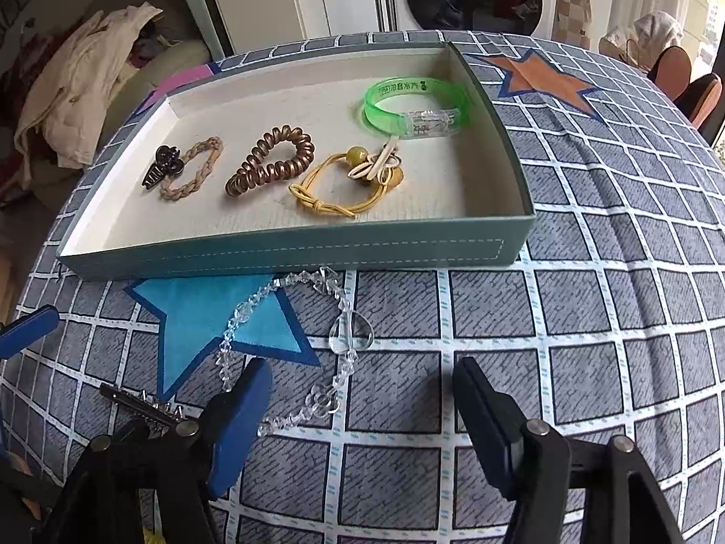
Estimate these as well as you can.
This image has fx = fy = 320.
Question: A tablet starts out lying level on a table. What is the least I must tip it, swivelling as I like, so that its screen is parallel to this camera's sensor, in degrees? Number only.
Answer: 32

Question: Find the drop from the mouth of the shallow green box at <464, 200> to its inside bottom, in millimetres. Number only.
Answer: 32

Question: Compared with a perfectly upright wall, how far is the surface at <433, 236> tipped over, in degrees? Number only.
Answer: 3

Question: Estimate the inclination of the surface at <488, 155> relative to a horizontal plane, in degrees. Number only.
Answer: 76

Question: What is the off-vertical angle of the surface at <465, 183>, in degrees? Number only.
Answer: 88

